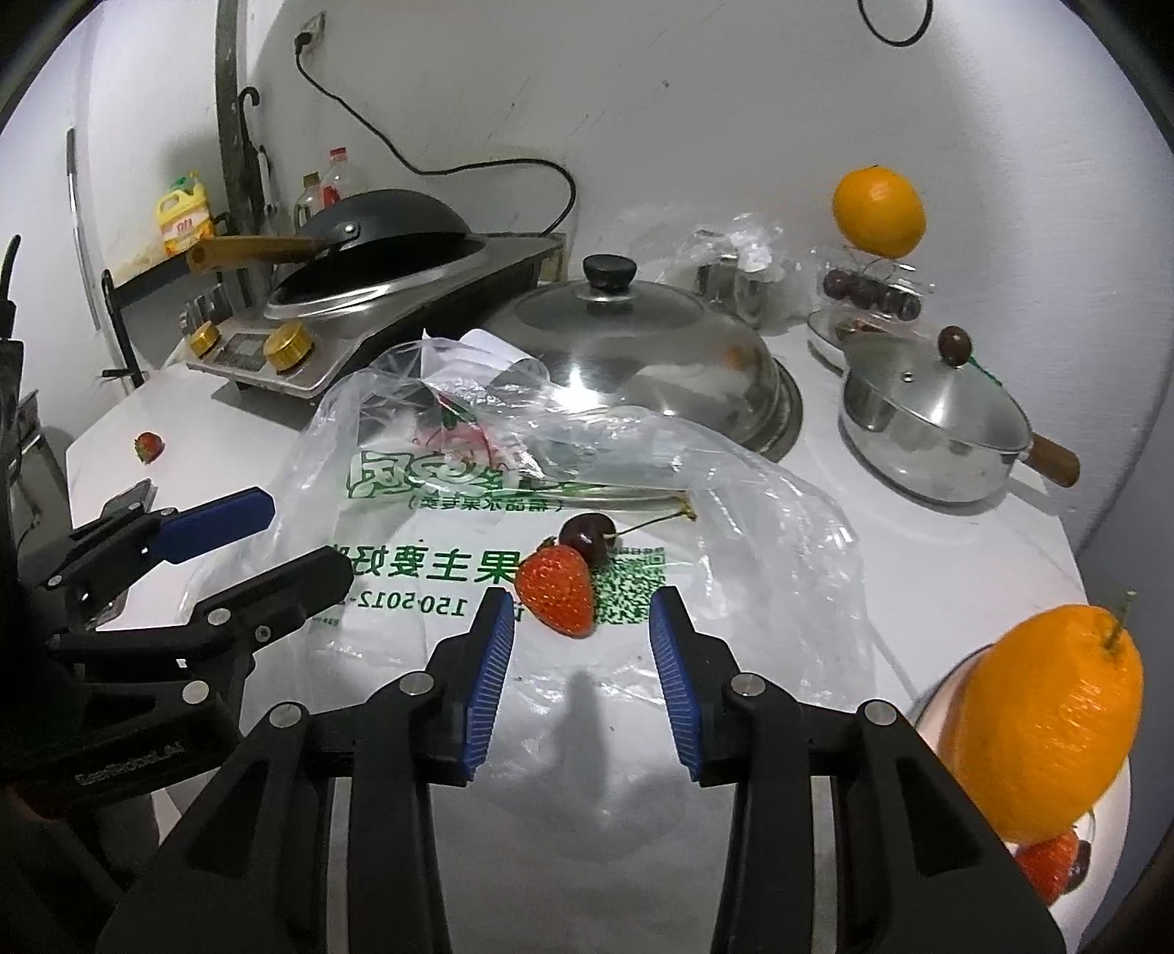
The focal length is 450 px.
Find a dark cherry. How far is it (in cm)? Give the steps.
Pixel: (588, 534)
Edges: (570, 518), (611, 552)
Apparent span = sqrt((611 - 570)^2 + (552 - 518)^2) = 53 px
True span ≈ 2.6 cm
Depth = focal length * true span / apparent span = 450 * 2.6 / 53 = 22.1 cm
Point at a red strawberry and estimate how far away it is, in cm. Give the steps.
Pixel: (552, 581)
Edges: (553, 545), (553, 628)
Apparent span = 628 - 545 = 83 px
True span ≈ 3.6 cm
Depth = focal length * true span / apparent span = 450 * 3.6 / 83 = 19.5 cm
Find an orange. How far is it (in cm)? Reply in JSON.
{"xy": [878, 210], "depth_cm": 27.4}
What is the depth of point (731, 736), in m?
0.07
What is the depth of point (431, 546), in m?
0.24
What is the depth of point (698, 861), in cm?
11.4
